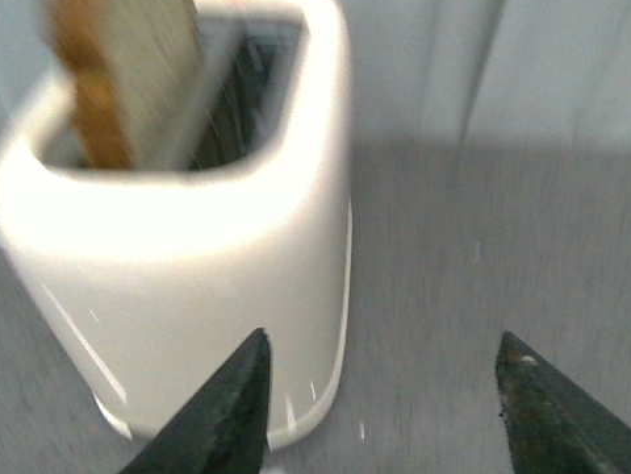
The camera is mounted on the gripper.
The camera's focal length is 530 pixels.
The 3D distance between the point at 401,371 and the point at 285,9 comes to 23.7 cm.
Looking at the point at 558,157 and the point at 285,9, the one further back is the point at 558,157.
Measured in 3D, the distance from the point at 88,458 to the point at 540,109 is 42.2 cm.
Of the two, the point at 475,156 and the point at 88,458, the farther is the point at 475,156.
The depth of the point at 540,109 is 43.9 cm.
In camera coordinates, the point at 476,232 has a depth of 46.7 cm.
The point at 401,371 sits 35.3 cm from the camera.
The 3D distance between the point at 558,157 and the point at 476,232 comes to 10.0 cm.
